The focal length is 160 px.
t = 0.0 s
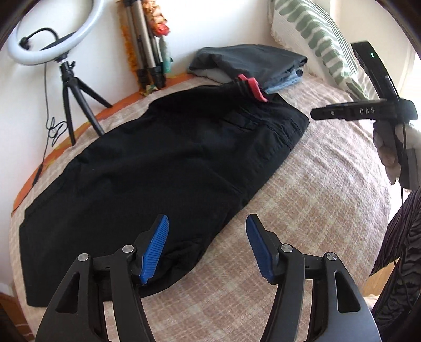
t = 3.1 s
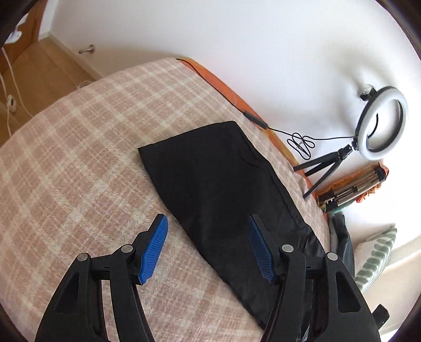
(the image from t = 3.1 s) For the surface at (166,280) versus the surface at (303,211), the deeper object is the surface at (303,211).
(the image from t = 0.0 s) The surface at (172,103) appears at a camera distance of 24 cm.
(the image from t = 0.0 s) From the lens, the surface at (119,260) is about 6 cm away.
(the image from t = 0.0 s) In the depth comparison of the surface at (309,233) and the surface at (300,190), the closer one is the surface at (309,233).
